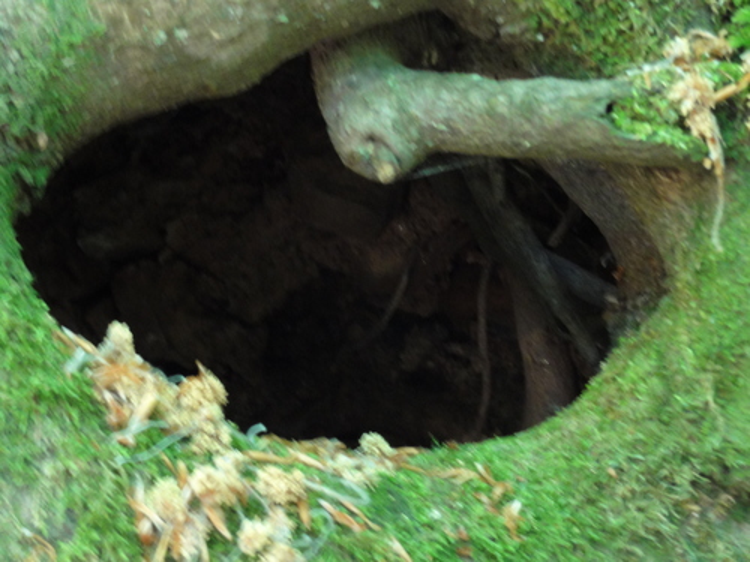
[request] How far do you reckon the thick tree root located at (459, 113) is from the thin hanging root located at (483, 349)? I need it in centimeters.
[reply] 30.8cm.
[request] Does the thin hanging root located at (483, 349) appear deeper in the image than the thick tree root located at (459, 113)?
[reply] Yes.
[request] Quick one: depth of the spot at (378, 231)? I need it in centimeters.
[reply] 75.4cm.
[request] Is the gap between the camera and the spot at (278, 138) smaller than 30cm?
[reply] No.
